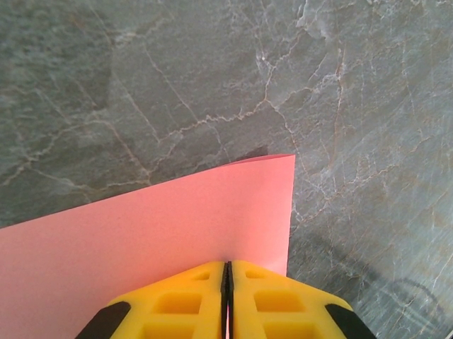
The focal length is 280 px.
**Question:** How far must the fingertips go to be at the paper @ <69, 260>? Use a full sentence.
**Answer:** The distance from the fingertips to the paper @ <69, 260> is 4.9 cm.

